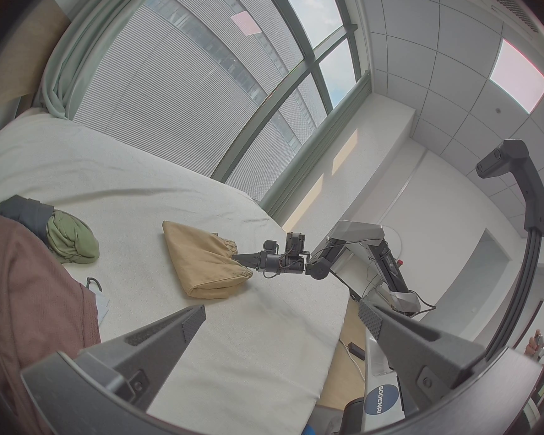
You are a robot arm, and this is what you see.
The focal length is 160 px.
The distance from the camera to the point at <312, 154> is 2.15 m.
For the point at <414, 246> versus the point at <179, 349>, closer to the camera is the point at <179, 349>.
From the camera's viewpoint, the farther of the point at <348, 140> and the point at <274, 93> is the point at <348, 140>.
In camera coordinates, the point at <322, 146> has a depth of 2.13 m.
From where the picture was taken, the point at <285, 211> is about 2.40 m away.
